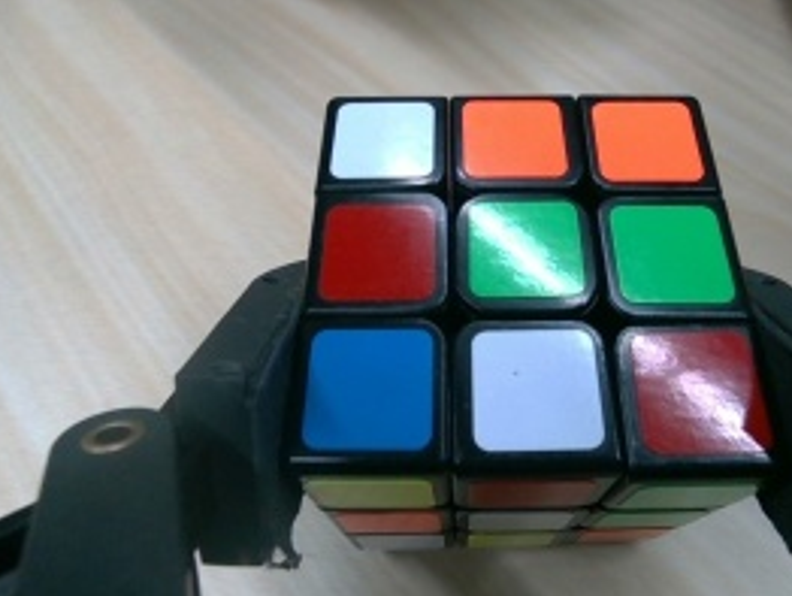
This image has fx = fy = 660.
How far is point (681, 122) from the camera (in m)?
0.09
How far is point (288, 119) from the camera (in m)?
0.18
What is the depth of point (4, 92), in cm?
19.4
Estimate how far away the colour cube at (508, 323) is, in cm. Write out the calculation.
Physical size ≈ 5.0 cm
Edge pixels: (303, 323), (748, 323)
Size in pixels = 748 - 303 = 445 px
Distance = focal length · physical size / size in pixels = 660 · 5.0 / 445 = 7.4 cm
